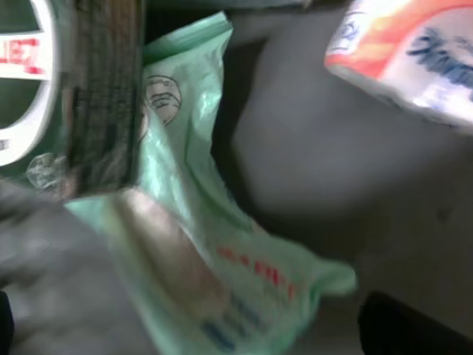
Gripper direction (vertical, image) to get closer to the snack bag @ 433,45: up.
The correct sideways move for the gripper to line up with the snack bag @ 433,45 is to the right.
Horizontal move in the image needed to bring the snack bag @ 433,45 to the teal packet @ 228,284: left.
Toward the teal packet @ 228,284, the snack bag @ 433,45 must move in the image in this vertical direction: down.
